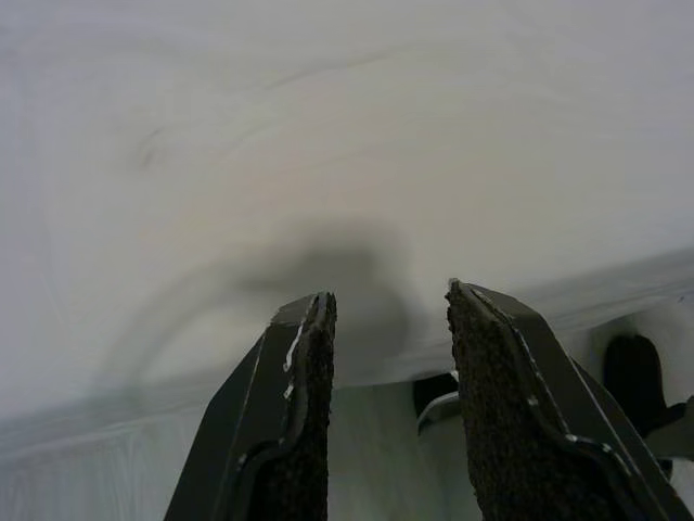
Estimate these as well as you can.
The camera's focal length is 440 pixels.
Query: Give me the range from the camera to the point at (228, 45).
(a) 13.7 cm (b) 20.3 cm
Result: b
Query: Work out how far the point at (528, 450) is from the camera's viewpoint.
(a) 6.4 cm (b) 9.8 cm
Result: a
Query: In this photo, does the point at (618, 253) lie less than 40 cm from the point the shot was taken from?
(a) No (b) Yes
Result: b
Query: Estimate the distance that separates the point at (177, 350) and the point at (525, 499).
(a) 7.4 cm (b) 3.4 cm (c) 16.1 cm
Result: c
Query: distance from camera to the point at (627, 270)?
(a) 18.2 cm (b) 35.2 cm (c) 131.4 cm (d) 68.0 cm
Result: a
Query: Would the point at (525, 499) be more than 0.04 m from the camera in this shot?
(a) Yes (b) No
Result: a
